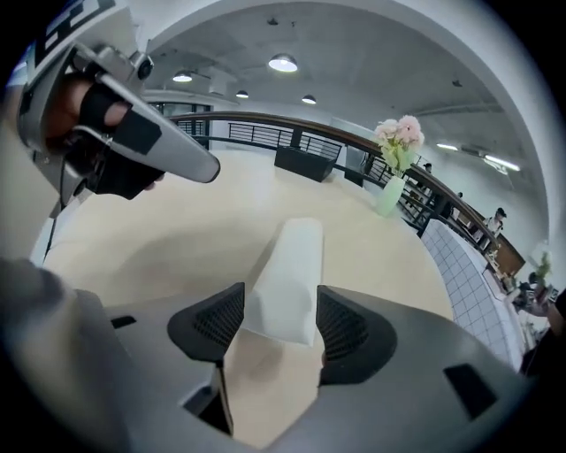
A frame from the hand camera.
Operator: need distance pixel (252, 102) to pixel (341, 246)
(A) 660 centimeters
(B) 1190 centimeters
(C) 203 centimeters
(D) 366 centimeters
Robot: A
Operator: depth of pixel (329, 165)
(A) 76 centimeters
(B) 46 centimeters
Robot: B
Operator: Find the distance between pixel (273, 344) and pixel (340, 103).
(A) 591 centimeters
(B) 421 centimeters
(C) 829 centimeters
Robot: A
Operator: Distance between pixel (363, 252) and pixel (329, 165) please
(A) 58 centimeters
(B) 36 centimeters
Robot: B
